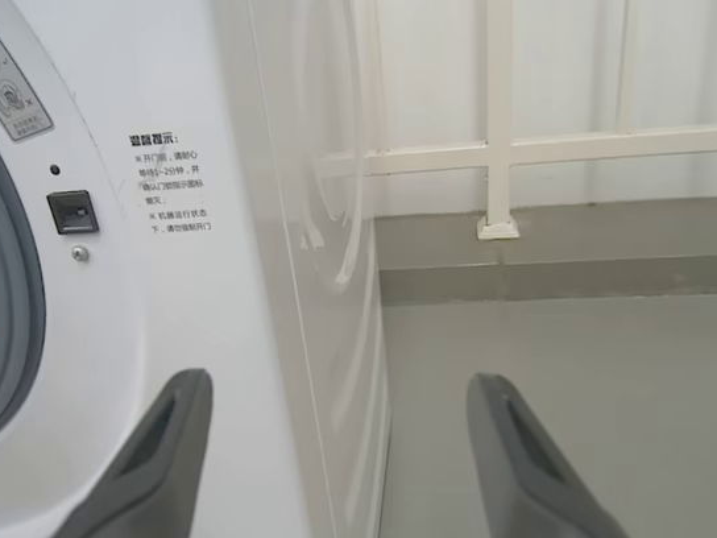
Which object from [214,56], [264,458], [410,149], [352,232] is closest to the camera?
[214,56]

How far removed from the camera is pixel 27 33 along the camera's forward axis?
0.274 metres

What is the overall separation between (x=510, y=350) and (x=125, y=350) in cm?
69.8

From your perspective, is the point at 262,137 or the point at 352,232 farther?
the point at 352,232

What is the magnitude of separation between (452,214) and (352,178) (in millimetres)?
653

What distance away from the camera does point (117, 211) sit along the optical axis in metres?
0.292

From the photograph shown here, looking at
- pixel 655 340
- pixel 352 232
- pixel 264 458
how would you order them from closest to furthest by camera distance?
pixel 264 458
pixel 352 232
pixel 655 340

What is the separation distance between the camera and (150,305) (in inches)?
12.28

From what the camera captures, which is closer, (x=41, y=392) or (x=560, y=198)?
(x=41, y=392)

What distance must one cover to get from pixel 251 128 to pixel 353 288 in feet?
0.871

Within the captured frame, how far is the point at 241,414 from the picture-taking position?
33.7 centimetres

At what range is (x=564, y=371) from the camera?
2.903 feet

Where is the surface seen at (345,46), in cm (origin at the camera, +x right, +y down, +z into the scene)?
(-1.0, -17.8, 51.6)

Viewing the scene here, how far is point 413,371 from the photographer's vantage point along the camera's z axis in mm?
922

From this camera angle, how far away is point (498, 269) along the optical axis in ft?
3.401

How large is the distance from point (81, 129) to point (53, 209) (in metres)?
0.046

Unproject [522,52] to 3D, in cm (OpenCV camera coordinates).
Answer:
(25.3, -33.4, 100.8)

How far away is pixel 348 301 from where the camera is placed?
51.1cm

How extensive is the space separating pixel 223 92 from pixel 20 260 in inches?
6.05

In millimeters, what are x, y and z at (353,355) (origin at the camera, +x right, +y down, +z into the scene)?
(-3, 72, 533)

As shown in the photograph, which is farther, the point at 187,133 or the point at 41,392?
the point at 41,392

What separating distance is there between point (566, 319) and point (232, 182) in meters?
0.815

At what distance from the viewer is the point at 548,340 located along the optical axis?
3.118 feet
